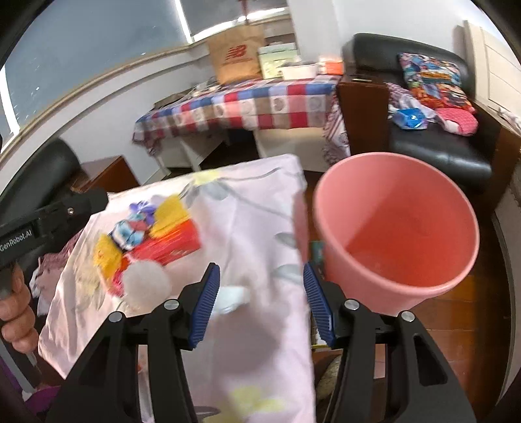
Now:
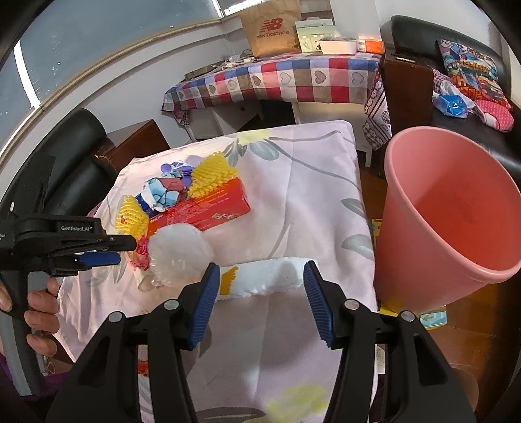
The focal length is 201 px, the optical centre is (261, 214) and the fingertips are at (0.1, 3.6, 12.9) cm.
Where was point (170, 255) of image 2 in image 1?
[139, 286]
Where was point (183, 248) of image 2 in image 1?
[149, 280]
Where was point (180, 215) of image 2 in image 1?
[146, 252]
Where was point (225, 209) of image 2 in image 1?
[181, 247]
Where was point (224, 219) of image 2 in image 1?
[180, 255]
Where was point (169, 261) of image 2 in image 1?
[139, 291]
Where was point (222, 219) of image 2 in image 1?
[179, 255]
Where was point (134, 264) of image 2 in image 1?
[112, 292]
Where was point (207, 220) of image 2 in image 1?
[167, 256]
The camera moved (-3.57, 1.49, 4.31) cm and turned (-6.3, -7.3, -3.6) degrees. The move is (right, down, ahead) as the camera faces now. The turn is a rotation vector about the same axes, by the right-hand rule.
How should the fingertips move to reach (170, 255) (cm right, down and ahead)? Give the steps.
Match in image 1: (139, 286)
Lens distortion: too large to triangulate
Depth: about 16.2 cm
Right of the camera: about -8.0 cm
Down from the camera: about 3.6 cm
Offset = (right, down, depth) - fingertips = (-8.0, 3.6, 16.2) - (0.1, 3.6, 12.9) = (-8.1, 0.0, 3.3) cm
Would the fingertips close on that exact spot? no
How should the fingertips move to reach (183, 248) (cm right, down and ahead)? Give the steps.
Match in image 1: (149, 280)
Lens distortion: too large to triangulate
Depth: about 16.2 cm
Right of the camera: about -6.7 cm
Down from the camera: about 2.9 cm
Offset = (right, down, depth) - fingertips = (-6.7, 2.9, 16.2) - (0.1, 3.6, 12.9) = (-6.8, -0.7, 3.3) cm
Would the fingertips close on that exact spot? no
